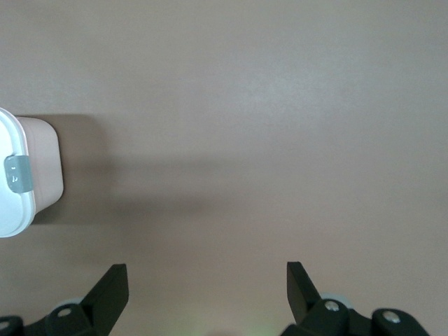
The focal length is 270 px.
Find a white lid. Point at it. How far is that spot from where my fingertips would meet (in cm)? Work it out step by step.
Where the fingertips would meet: at (207, 267), depth ≈ 16.4 cm
White lid: at (17, 206), depth ≈ 47.6 cm
Ahead = object depth - fingertip depth = 47.6 - 16.4 = 31.2 cm
Right of the fingertips ≈ -35.8 cm
Down from the fingertips ≈ 0.6 cm
Distance = √(ahead² + right² + down²) = √(31.2² + (-35.8)² + 0.6²) = 47.5 cm
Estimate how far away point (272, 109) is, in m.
0.58
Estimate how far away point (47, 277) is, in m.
0.67
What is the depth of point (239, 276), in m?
0.65
